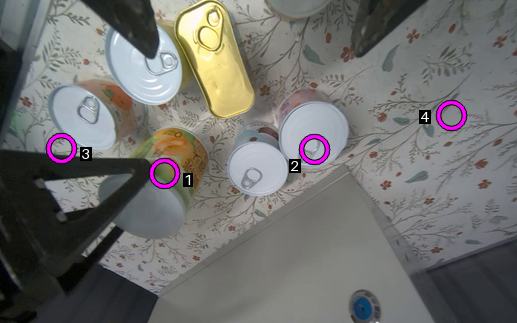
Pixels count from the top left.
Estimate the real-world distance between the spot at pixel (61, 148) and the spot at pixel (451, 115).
Approx. 573 mm
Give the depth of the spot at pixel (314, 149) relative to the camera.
Approx. 224 mm
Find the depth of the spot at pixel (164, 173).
Approx. 167 mm
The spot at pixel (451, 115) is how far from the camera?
Approx. 254 mm
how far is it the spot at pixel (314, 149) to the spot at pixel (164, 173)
Approx. 157 mm
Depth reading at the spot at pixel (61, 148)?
Approx. 313 mm
